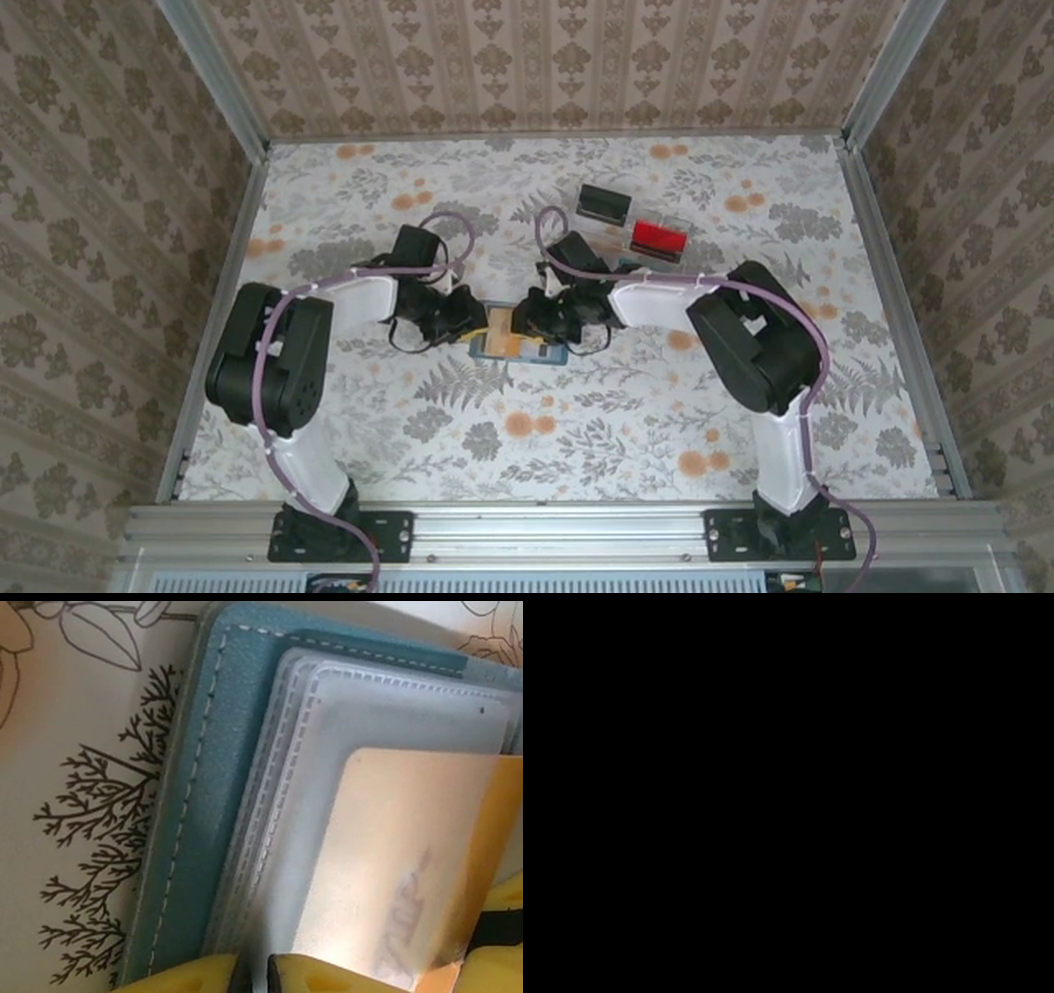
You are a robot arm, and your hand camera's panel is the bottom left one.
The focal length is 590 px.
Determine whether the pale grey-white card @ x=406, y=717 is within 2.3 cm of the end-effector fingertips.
No.
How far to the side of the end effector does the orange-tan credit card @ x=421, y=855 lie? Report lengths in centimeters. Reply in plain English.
Relative to the jaws, the side-to-side position of the orange-tan credit card @ x=421, y=855 is 2.9 cm right.
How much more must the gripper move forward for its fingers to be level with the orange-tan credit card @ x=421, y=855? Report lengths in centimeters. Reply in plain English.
The along-axis distance from the fingertips to the orange-tan credit card @ x=421, y=855 works out to 1.7 cm.
